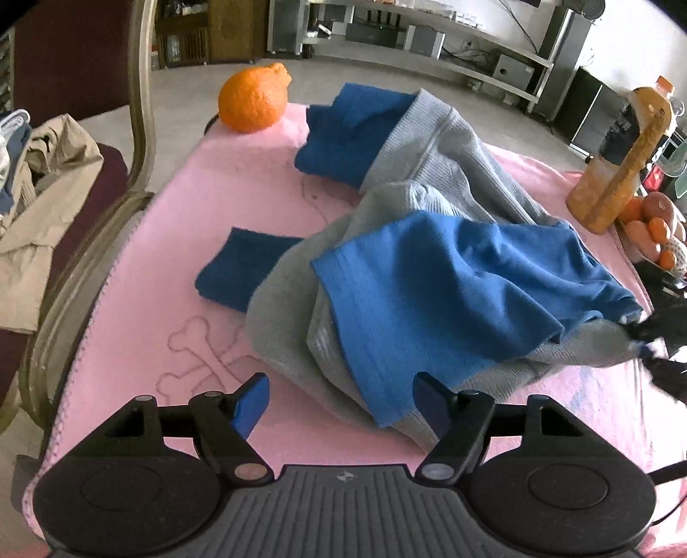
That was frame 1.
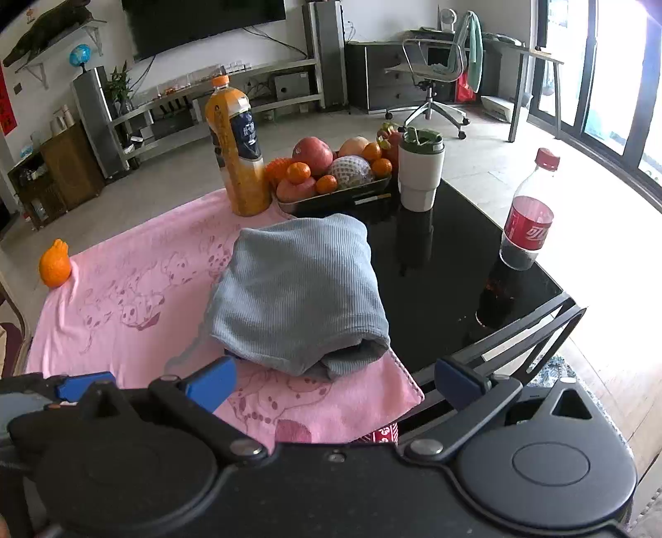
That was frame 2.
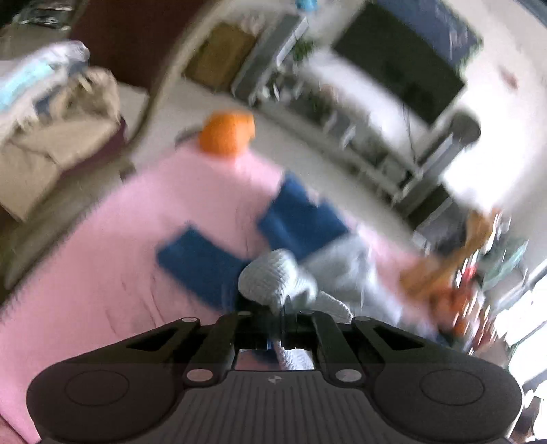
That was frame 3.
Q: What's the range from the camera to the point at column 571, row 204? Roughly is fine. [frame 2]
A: 121 cm
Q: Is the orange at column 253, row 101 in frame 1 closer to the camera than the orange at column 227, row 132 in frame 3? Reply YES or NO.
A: YES
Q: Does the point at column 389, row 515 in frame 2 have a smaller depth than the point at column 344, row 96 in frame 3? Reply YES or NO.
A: YES
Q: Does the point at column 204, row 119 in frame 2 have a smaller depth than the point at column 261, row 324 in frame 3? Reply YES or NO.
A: NO
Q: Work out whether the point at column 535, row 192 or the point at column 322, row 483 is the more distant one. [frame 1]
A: The point at column 535, row 192
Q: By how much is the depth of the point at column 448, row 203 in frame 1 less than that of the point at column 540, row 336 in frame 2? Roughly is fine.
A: 12 cm
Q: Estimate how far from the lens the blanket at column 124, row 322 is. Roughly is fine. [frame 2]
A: 44 cm
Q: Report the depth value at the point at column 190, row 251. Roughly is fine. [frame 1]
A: 26 cm
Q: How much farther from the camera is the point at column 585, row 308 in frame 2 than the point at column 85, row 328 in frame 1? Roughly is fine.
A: 19 cm
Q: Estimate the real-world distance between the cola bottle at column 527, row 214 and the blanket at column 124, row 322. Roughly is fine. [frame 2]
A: 62 cm
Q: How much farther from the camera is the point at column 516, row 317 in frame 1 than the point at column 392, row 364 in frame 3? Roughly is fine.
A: 14 cm
